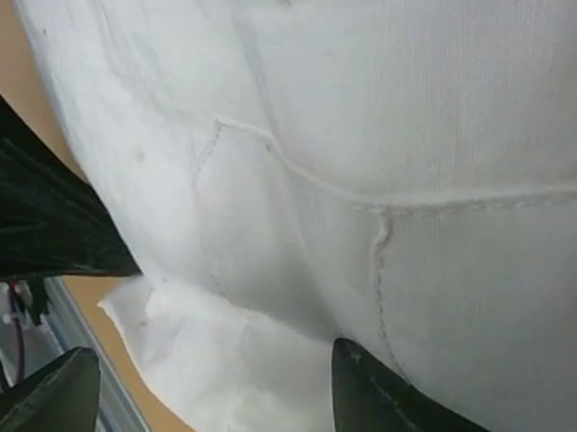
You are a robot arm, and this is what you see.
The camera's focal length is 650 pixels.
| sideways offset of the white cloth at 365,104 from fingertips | right 0.026 meters |
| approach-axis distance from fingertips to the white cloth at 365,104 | 0.009 meters |
